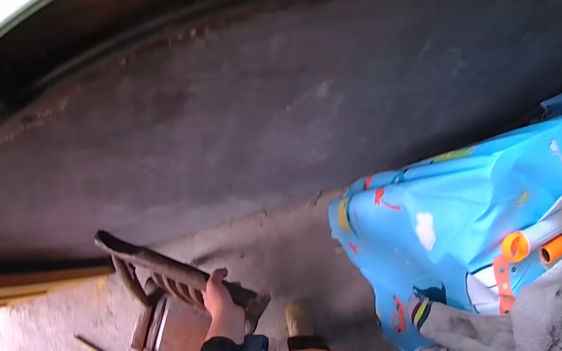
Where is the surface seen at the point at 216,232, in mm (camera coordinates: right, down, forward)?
(-252, 218, 1233)

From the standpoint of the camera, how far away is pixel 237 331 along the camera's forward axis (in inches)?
18.20

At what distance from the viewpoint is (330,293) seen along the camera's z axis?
45.29 inches

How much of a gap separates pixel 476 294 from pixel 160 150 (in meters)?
0.45

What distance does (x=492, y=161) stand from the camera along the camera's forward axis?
0.28m

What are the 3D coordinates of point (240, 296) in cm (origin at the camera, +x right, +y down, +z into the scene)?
(-7.3, 21.7, 55.4)

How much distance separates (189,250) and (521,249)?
112.5 centimetres

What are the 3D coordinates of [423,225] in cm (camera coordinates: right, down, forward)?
(19.7, 6.8, 41.8)

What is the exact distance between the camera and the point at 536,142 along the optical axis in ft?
0.90

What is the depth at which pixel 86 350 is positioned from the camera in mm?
1123

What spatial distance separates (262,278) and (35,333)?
1207 mm

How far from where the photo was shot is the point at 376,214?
57.2cm

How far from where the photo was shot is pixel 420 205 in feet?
1.37

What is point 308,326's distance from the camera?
1.12m

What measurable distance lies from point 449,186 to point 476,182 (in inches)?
1.87

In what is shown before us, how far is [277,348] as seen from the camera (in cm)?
112.2
